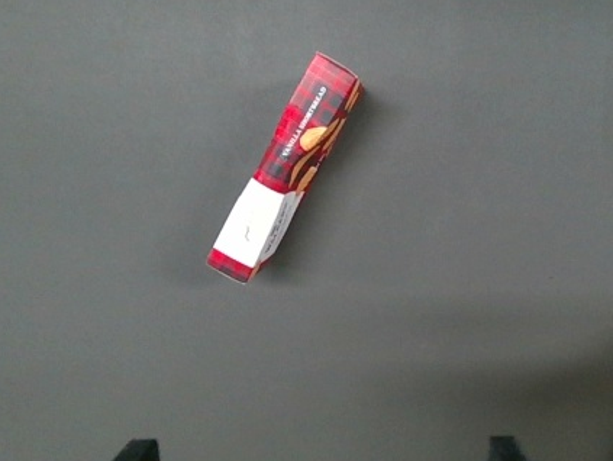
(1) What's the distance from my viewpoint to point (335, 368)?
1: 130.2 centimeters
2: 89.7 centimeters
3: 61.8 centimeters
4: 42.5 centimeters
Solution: 3
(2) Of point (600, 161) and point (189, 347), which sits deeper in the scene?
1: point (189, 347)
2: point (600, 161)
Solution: 1
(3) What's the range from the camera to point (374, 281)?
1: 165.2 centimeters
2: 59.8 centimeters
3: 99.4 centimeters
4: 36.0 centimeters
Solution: 2
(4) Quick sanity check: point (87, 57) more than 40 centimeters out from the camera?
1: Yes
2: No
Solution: 1
